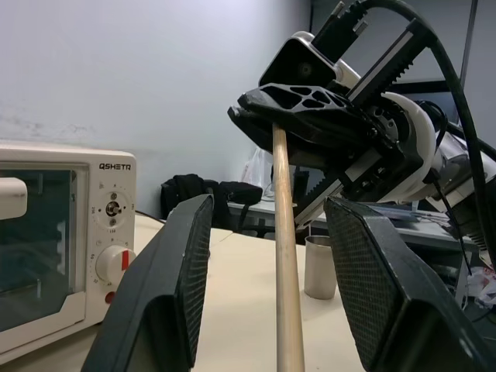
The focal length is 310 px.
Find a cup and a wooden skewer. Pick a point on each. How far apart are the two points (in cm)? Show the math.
Cup: at (321, 282), depth ≈ 44.4 cm
Wooden skewer: at (290, 335), depth ≈ 7.2 cm
Offset in the image plane ≈ 14.4 cm
Depth offset = 44.4 − 7.2 = 37.2 cm
Total distance = √(offset in the image plane² + depth offset²) = √(14.4² + 37.2²) = 39.9 cm
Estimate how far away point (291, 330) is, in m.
0.073
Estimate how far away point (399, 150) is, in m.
0.167
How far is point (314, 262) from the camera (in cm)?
45.1
